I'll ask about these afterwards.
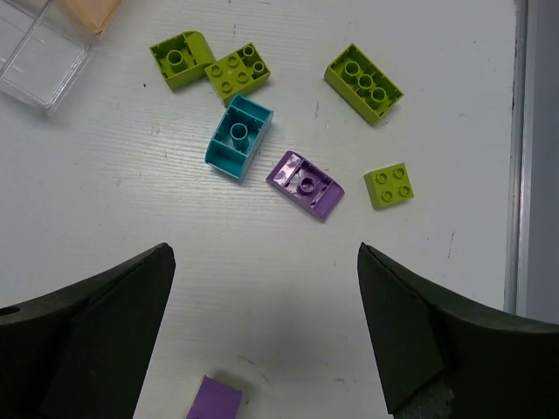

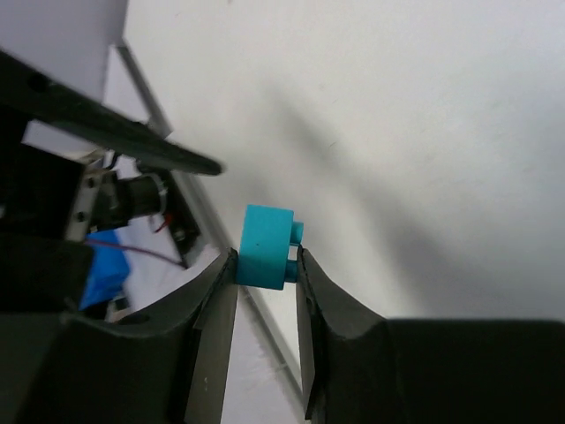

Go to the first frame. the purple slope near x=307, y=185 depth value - 29.1 cm
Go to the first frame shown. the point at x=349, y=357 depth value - 30.1 cm
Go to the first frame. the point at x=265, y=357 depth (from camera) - 29.7 cm
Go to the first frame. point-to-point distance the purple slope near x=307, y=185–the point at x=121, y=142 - 16.6 cm
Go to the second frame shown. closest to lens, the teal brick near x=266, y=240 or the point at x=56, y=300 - The teal brick near x=266, y=240
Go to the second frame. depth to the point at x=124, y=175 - 64.5 cm
